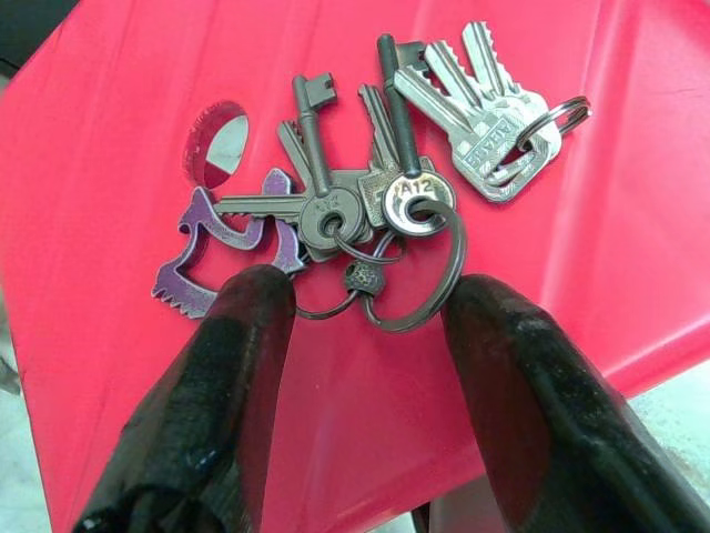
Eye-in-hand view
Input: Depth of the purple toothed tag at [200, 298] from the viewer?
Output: 5.7 inches
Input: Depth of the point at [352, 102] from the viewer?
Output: 5.4 inches
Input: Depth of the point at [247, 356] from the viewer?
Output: 2.6 inches
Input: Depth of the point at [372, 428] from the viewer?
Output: 4.6 inches
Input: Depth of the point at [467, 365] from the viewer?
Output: 3.5 inches
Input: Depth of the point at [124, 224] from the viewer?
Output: 6.8 inches
